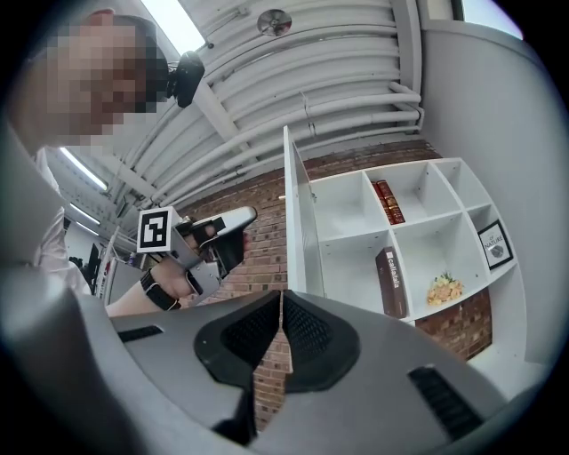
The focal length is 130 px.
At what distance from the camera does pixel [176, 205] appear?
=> ~71.5 inches
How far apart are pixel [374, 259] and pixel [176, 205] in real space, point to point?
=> ~100.7 inches
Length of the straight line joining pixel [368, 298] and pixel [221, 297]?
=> ~37.0 inches
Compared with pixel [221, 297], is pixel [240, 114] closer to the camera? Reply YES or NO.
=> NO
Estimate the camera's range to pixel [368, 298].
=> ~19.8 inches
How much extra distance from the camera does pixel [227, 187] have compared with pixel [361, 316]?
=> ~57.4 inches
